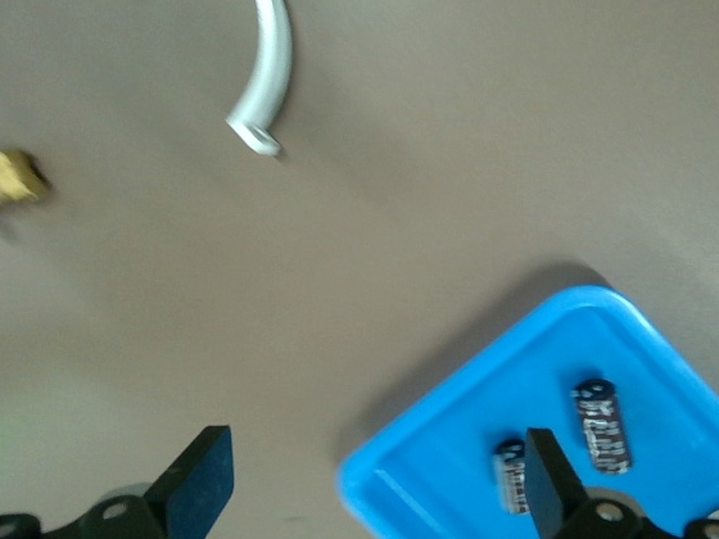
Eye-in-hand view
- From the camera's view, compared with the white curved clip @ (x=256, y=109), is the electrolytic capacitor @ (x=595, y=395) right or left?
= right
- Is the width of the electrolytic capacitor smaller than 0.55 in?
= no
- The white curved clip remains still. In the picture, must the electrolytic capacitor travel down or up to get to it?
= up
